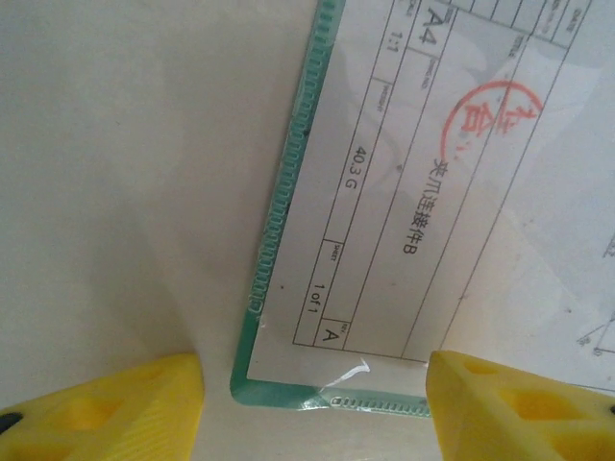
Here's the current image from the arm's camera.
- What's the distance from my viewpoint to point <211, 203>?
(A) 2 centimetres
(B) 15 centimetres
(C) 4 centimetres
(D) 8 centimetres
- (D)
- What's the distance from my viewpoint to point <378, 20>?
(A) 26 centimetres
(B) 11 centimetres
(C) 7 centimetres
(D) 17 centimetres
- (C)
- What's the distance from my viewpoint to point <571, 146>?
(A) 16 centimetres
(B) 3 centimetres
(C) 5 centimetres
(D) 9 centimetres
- (D)
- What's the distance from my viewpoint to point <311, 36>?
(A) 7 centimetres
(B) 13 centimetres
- (A)
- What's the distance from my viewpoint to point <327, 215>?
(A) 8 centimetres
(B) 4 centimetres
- (A)
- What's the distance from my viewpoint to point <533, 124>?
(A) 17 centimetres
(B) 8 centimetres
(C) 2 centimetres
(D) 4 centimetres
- (B)
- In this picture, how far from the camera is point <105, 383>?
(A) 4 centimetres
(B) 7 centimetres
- (B)
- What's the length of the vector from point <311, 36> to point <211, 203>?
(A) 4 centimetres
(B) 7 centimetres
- (A)
